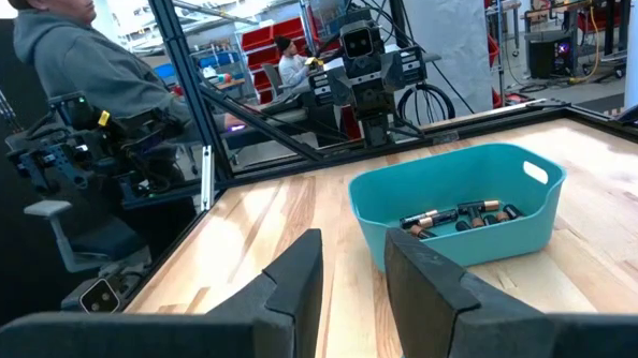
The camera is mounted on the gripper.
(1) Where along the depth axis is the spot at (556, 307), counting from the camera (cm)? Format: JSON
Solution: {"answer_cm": 27.8}
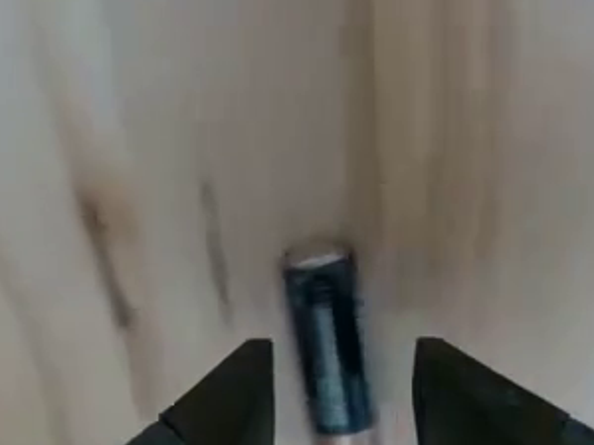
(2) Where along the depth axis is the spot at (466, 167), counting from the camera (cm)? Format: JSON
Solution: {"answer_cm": 10.9}
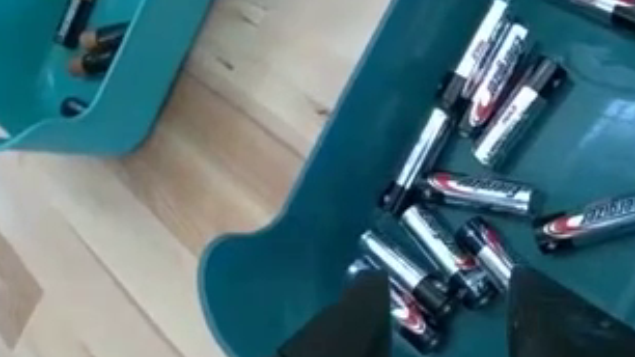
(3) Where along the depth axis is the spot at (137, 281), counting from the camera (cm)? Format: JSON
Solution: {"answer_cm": 38.4}
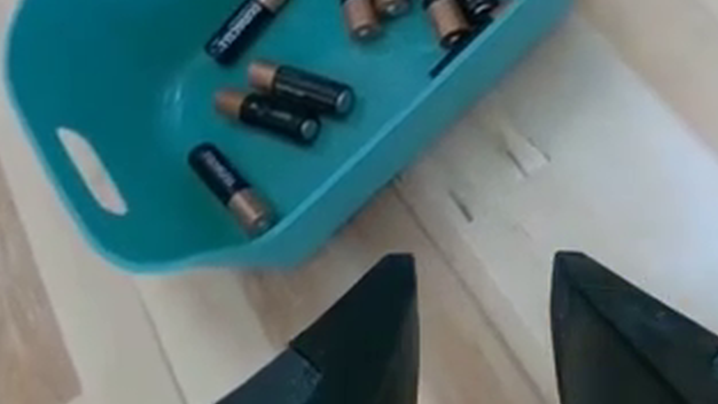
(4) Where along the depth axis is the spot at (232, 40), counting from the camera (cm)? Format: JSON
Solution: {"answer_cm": 33.3}
